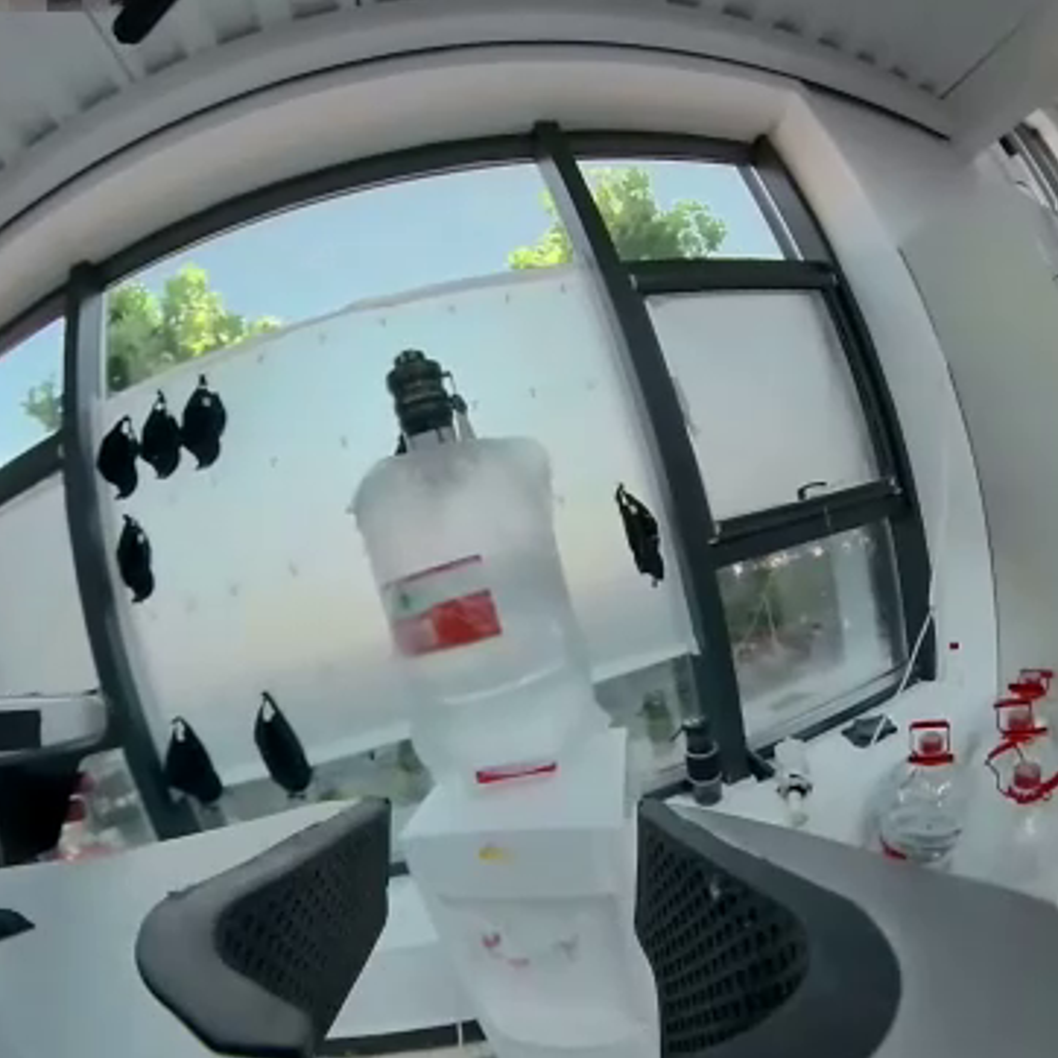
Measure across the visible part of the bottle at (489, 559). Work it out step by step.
Real size ≈ 23.5 cm
Opposite edges: (378, 584), (557, 544)
Size in pixels = sqrt((557 - 378)^2 + (584 - 544)^2) = 183 px
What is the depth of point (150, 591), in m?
1.100
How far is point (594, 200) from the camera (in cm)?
115.8
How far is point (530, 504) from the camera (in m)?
0.545
